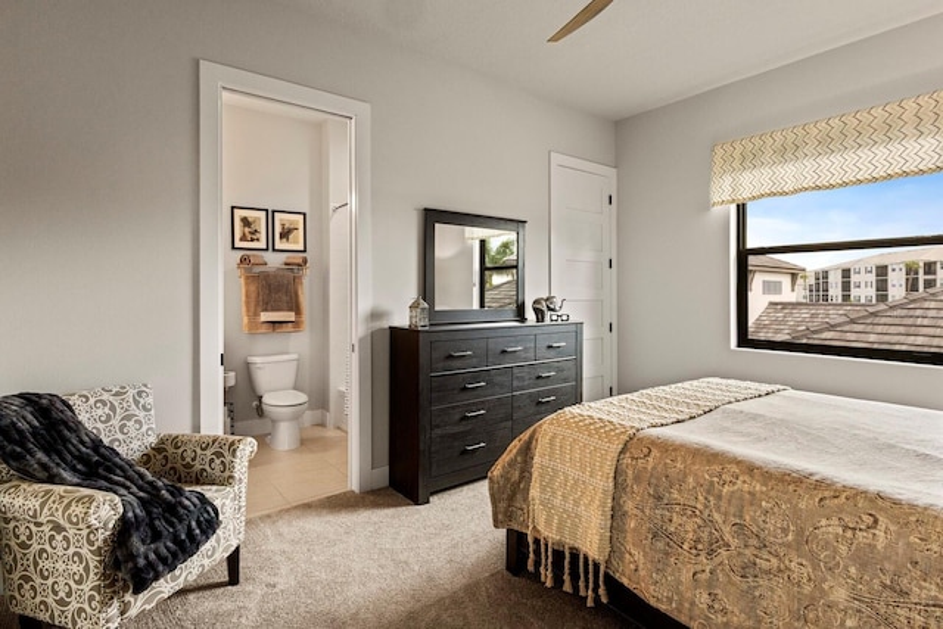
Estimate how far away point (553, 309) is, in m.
3.805
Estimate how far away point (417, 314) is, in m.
3.092
